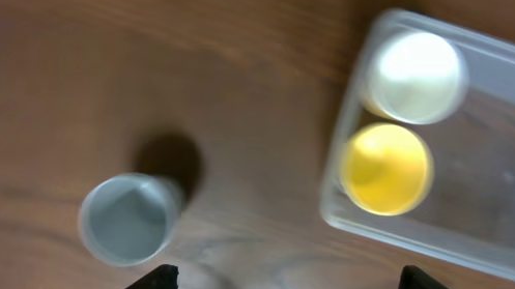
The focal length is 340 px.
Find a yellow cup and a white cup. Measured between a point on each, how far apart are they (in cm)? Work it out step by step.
Yellow cup: pixel (388, 159), depth ≈ 31.4 cm
White cup: pixel (418, 71), depth ≈ 28.2 cm
Difference in the image plane ≈ 7.4 cm
Depth difference = 31.4 - 28.2 = 3.2 cm
Straight-line distance = √(difference in the image plane² + depth difference²) = √(7.4² + 3.2²) = 8.1 cm
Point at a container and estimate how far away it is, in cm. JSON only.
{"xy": [512, 215], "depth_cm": 38.6}
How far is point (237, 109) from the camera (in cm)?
36.4
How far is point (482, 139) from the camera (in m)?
0.378
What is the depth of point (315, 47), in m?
0.363
